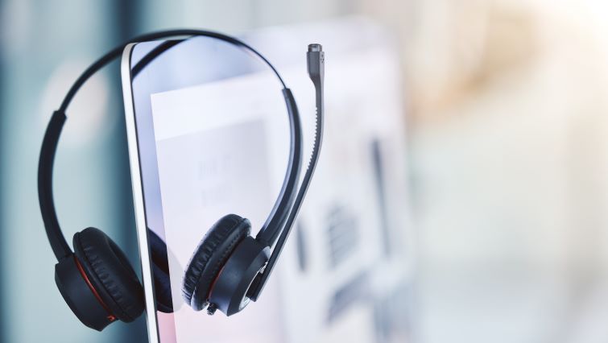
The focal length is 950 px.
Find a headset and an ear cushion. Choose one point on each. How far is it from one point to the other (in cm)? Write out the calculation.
Headset: pixel (217, 251), depth: about 56.9 cm
Ear cushion: pixel (212, 258), depth: about 56.7 cm
Difference in the image plane: about 0.5 cm
Depth difference = 56.9 - 56.7 = 0.2 cm
Total distance = sqrt(difference in the image plane^2 + depth difference^2) = sqrt(0.5^2 + 0.2^2) = 0.5 cm
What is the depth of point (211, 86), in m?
0.65
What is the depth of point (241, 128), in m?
0.70
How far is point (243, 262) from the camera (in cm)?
57.2
